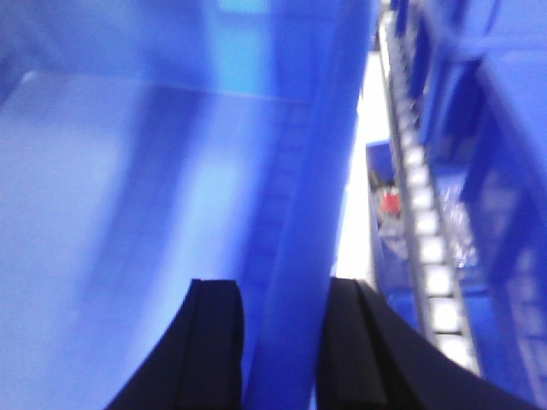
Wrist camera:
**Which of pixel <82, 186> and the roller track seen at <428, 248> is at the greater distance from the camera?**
The roller track seen at <428, 248>

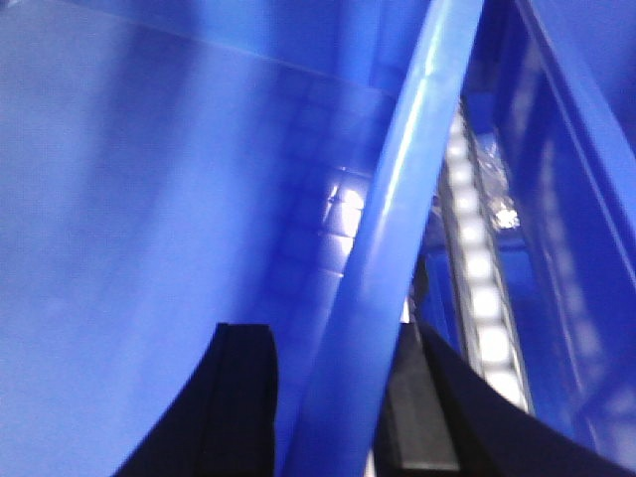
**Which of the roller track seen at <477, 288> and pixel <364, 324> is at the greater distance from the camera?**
The roller track seen at <477, 288>

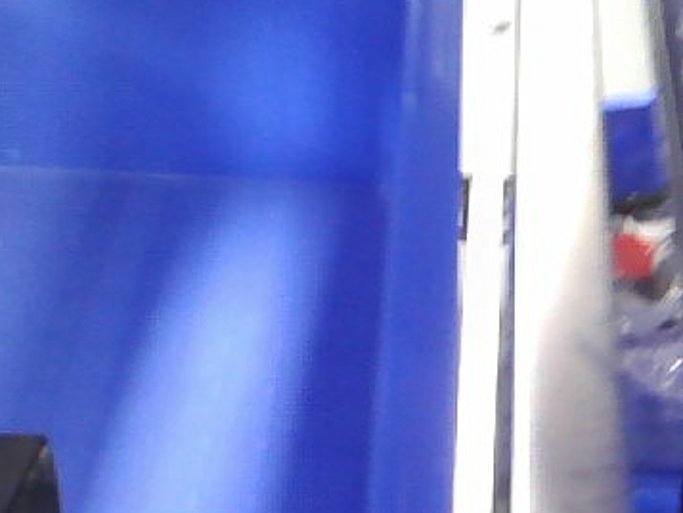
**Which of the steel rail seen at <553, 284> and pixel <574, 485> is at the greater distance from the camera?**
The steel rail seen at <553, 284>

